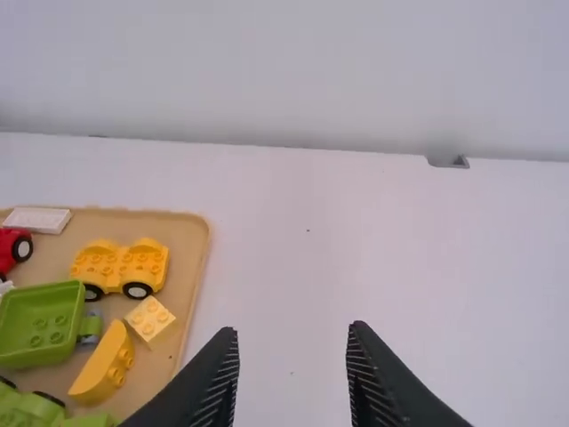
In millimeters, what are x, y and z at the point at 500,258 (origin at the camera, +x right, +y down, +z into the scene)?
(255, 51, 420)

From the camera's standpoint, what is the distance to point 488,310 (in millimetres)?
368

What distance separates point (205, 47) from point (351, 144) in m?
0.271

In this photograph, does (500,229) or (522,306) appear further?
(500,229)

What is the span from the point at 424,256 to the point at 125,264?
0.336 meters

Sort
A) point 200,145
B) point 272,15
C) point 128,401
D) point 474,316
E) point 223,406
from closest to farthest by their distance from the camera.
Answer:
point 223,406, point 128,401, point 474,316, point 272,15, point 200,145

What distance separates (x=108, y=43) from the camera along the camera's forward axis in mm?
479

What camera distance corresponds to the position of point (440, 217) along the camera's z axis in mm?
465

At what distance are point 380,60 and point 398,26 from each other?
0.159 feet

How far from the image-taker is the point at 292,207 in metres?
0.463

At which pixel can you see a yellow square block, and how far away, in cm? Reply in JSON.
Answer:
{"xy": [149, 318], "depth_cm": 31.8}

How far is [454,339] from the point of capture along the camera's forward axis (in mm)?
344

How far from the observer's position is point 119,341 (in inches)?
11.57

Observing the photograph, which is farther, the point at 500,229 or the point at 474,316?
the point at 500,229

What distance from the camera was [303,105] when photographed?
54.1 centimetres

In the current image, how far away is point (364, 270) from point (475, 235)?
0.166m

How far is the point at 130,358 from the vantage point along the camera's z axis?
0.302 meters

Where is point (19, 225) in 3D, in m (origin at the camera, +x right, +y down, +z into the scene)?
(-0.318, 0.010, 0.400)
